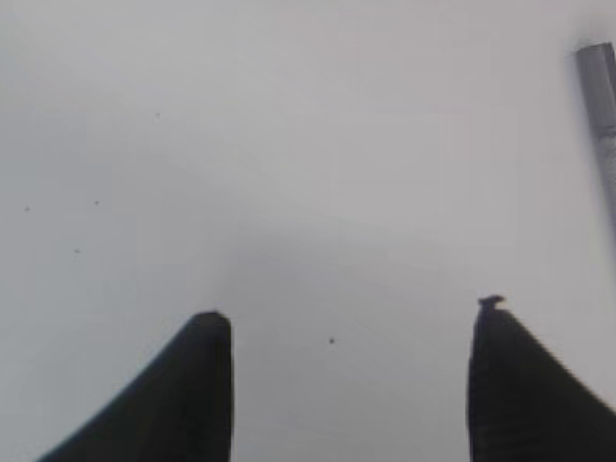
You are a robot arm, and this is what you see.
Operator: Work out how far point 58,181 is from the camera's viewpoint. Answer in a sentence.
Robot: From the lens, point 58,181 is about 25.3 cm away.
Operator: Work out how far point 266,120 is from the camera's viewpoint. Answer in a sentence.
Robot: From the lens, point 266,120 is about 26.0 cm away.
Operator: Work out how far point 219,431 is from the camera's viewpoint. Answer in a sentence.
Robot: From the lens, point 219,431 is about 11.1 cm away.
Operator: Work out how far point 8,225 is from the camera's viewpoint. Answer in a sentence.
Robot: From the lens, point 8,225 is about 25.2 cm away.
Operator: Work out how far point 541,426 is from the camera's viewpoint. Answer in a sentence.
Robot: From the lens, point 541,426 is about 8.7 cm away.
